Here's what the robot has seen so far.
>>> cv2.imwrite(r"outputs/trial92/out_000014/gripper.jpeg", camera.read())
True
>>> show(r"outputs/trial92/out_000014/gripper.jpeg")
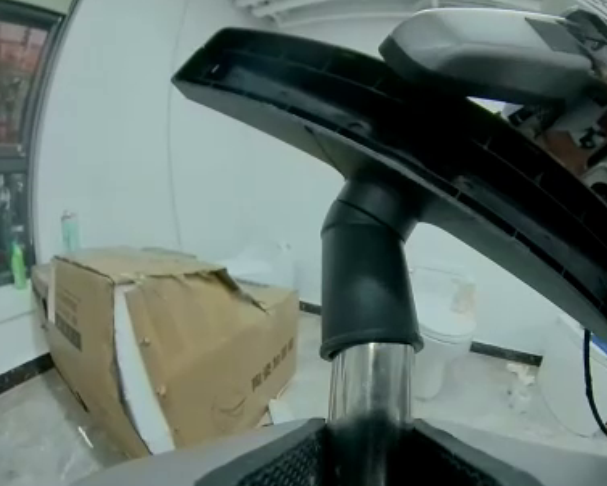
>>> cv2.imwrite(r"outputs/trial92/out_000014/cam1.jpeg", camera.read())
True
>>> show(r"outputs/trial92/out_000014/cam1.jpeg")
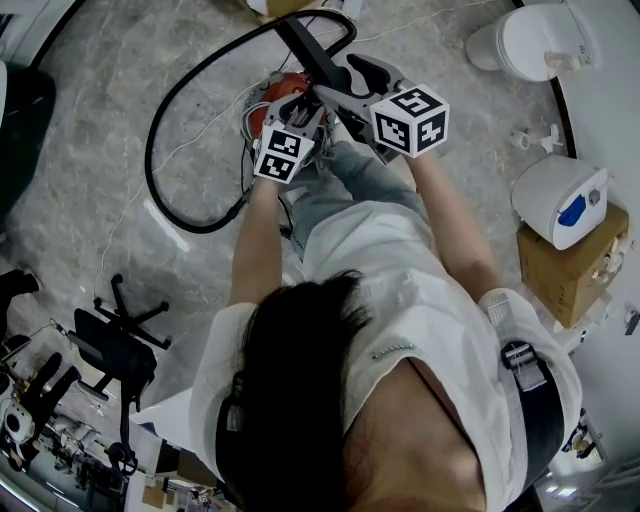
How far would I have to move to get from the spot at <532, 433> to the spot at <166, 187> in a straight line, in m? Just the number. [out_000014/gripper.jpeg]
2.61

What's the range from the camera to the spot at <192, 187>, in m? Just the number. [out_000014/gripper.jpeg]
1.79

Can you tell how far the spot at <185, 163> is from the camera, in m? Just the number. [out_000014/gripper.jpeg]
1.71

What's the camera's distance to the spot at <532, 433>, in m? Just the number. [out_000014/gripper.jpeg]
0.62

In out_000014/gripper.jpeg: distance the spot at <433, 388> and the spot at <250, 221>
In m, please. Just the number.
1.87

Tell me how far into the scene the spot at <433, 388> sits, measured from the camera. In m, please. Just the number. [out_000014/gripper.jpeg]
0.96

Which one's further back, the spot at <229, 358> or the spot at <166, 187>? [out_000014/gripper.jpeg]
spot at <166, 187>

